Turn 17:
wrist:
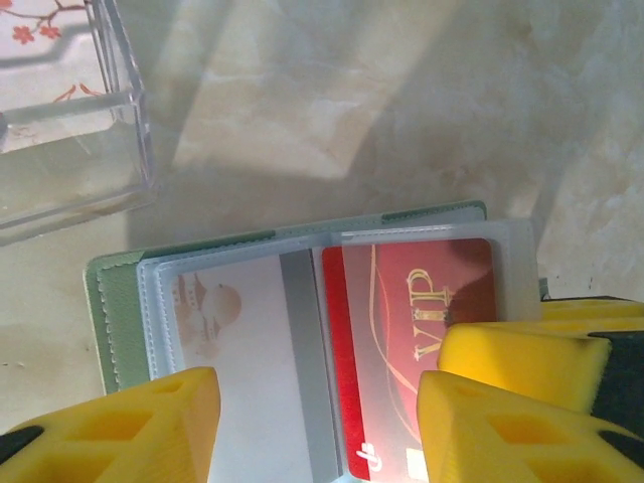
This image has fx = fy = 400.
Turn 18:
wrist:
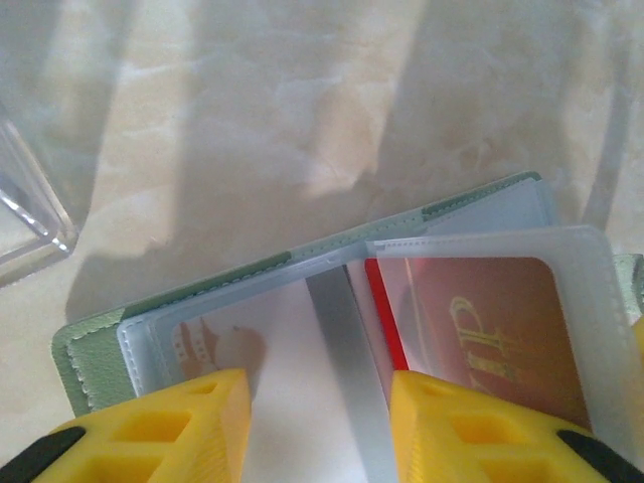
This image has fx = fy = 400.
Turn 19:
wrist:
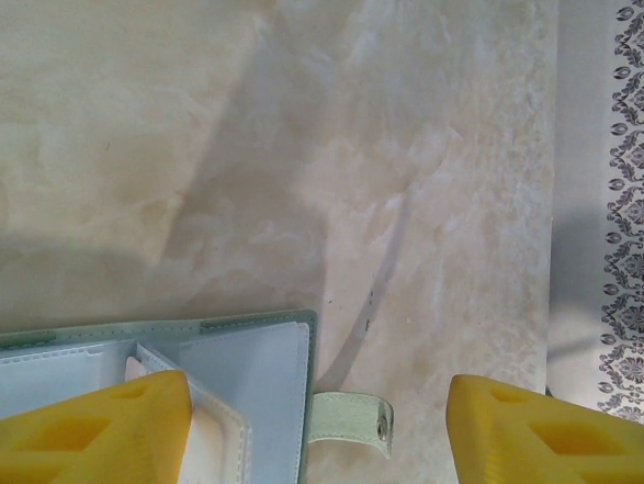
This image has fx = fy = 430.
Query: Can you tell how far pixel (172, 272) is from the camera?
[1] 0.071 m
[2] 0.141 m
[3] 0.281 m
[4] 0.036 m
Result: [2]
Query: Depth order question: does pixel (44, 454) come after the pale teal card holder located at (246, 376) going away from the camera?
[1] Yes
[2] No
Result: [2]
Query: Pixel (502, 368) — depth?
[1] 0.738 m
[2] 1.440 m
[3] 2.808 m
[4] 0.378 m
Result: [4]
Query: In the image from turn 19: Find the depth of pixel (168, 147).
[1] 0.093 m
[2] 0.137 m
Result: [2]
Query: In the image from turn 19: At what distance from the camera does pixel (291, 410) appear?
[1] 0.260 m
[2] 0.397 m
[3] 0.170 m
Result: [3]
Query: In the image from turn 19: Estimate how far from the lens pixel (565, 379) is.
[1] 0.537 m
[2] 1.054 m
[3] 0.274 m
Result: [1]
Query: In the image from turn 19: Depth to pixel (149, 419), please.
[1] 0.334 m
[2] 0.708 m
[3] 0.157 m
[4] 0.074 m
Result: [4]
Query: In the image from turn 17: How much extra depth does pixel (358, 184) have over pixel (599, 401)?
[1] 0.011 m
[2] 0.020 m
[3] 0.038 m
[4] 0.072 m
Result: [4]
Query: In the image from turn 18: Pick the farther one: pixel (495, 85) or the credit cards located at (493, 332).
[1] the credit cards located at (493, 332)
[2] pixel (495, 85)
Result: [2]
